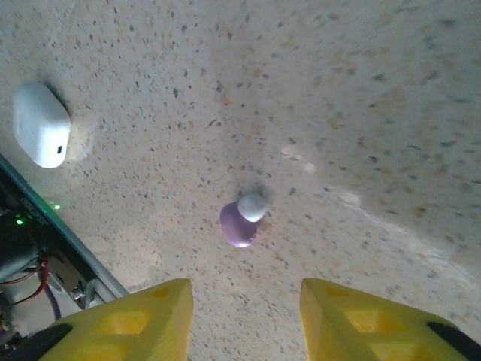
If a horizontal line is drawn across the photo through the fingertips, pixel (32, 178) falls above it.
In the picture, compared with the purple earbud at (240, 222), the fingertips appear lower.
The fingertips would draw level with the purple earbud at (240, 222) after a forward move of 4.3 cm.
